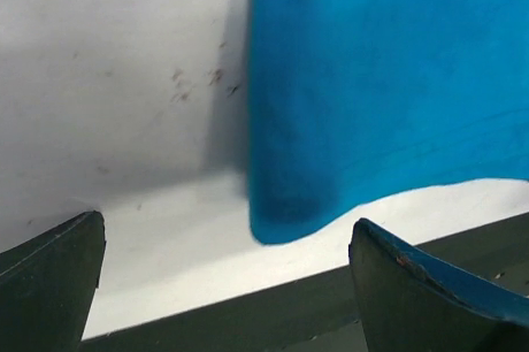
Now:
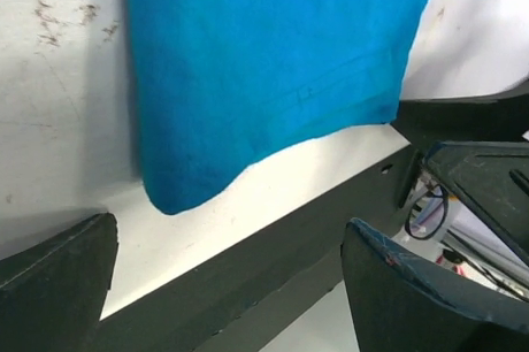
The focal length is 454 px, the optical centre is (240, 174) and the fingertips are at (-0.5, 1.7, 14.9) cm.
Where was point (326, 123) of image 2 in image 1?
[451, 174]
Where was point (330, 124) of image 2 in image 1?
[457, 176]
